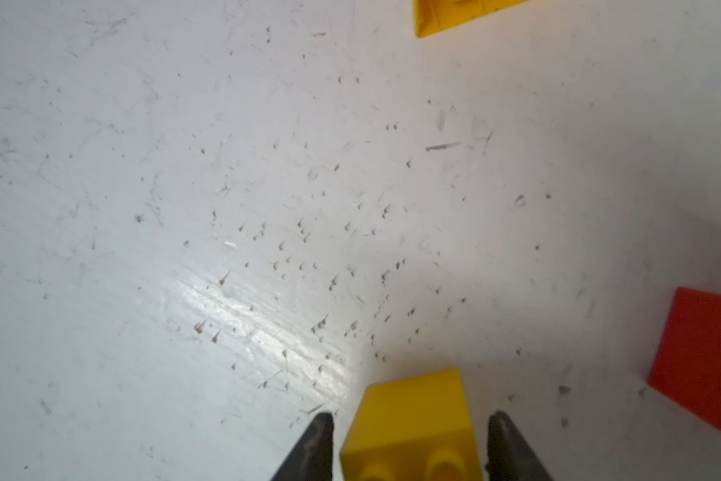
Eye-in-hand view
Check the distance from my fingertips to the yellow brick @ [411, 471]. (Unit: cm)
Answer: It's 1.9 cm.
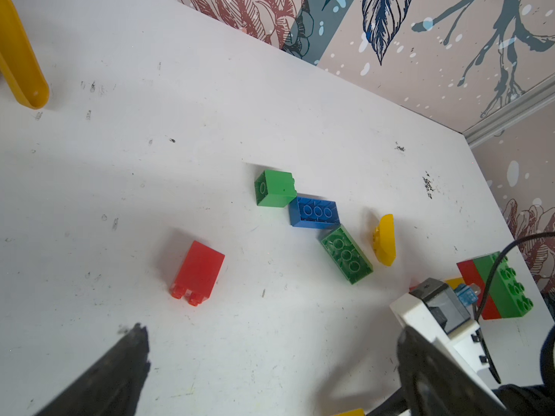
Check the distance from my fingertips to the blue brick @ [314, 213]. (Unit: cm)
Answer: It's 23.9 cm.
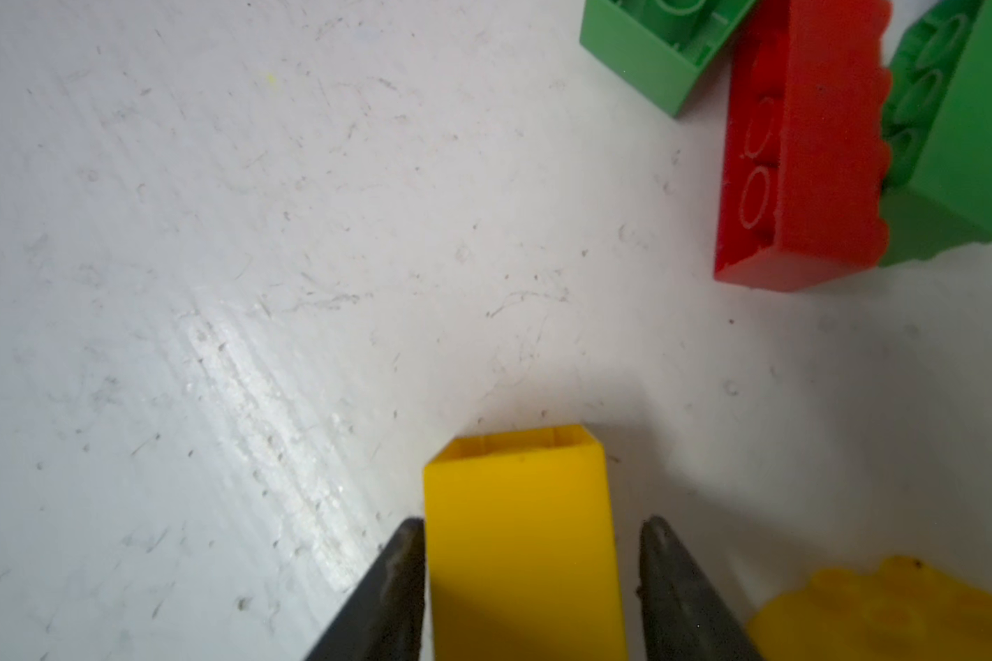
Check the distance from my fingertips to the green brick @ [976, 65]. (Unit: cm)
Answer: It's 12.8 cm.
